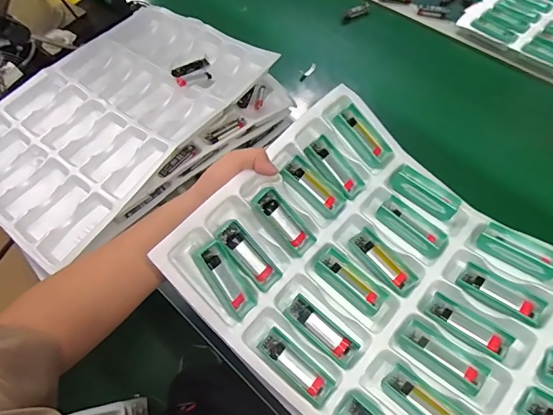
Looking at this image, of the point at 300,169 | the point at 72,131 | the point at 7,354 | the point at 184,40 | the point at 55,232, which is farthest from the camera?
the point at 184,40

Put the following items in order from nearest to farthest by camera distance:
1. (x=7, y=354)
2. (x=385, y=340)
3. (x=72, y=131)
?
(x=7, y=354) → (x=385, y=340) → (x=72, y=131)

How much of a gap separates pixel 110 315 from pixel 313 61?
2.033 feet

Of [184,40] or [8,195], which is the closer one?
[8,195]

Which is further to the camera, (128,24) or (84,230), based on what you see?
(128,24)

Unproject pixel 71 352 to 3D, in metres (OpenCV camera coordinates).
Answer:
(-0.211, 0.149, 0.405)

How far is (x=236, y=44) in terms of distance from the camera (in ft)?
2.22

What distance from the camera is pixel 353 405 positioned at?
379mm

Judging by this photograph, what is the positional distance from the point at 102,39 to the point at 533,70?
81.9 cm

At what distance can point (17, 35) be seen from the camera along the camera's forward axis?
25.05 inches

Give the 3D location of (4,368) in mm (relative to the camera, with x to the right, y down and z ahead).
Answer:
(-226, 134, 324)

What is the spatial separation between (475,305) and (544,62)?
23.82 inches

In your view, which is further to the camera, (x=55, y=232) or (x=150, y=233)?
(x=55, y=232)

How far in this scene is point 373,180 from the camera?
0.49 m

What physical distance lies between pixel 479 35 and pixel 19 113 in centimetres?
86.7

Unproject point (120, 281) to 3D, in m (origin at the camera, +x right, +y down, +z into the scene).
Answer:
(-0.165, 0.078, 0.420)

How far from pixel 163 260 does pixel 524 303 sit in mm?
360

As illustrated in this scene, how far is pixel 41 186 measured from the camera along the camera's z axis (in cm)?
56.6

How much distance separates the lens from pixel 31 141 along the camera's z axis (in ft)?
1.96

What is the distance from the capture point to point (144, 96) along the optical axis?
26.05 inches

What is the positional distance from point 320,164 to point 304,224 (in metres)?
0.08

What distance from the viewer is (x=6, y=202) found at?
0.55 metres

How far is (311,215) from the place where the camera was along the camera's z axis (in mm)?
451
